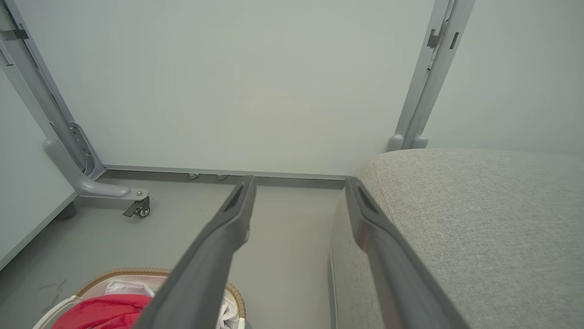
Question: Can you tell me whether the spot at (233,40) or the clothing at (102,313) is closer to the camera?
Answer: The clothing at (102,313).

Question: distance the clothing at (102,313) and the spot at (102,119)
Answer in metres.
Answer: 0.541 m.

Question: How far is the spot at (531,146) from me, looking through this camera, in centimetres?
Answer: 63.0 cm.

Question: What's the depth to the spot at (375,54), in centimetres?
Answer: 51.9 cm.

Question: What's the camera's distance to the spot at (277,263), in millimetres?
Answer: 561 mm.

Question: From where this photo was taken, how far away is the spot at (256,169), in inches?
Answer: 28.7 in.

